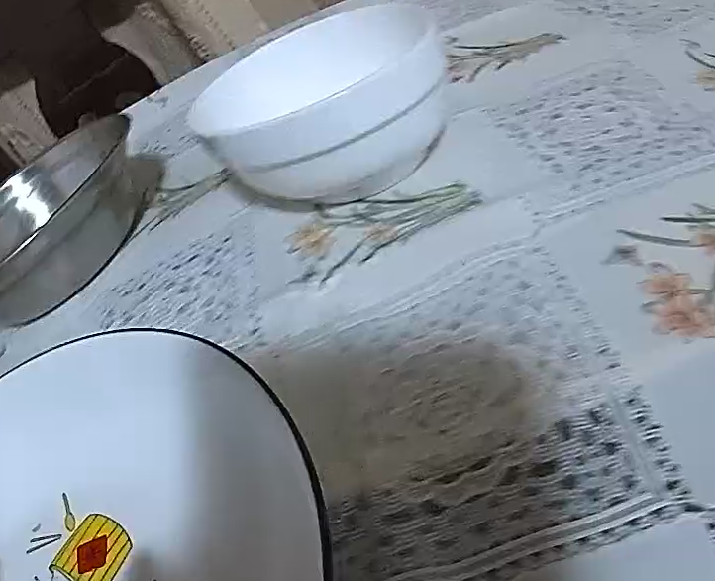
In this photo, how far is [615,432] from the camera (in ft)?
0.452

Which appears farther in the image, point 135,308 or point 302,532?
point 135,308

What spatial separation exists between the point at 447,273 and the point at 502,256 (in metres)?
0.019

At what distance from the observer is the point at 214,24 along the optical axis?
0.606m

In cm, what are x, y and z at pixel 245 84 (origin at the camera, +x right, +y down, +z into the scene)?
(-4.8, -10.0, 27.9)

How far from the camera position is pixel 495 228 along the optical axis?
8.19 inches

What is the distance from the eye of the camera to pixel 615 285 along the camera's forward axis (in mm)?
172

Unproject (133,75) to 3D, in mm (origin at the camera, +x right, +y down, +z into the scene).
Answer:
(-259, -283, 703)

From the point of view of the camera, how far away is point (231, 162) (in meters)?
0.232

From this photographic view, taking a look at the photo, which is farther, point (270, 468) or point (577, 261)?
point (577, 261)

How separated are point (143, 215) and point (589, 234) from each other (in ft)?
0.800

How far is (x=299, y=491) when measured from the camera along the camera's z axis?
0.115 meters

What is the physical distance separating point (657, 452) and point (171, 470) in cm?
12.3

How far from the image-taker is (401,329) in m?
0.189

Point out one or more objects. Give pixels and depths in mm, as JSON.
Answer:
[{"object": "floral tablecloth", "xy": [694, 308], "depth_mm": 155}]

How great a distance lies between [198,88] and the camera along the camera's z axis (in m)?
0.456

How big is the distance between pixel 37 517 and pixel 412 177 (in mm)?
191

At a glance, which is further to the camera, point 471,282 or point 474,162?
point 474,162
